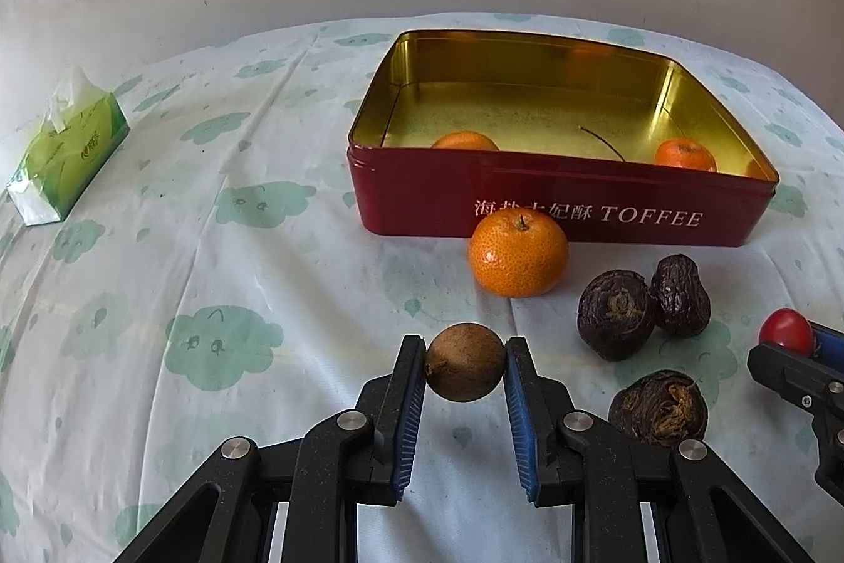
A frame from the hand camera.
[request] If the red cherry tomato @ (786, 327) were turned to face away from the fruit @ (517, 248), which way would it face in the image, left or right?
[reply] right
[request] Between the claim that the fruit @ (517, 248) is further left than the red cherry tomato @ (786, 327) and the claim that the red cherry tomato @ (786, 327) is further left than the fruit @ (517, 248), which is correct, the second claim or the first claim?
[reply] the first claim
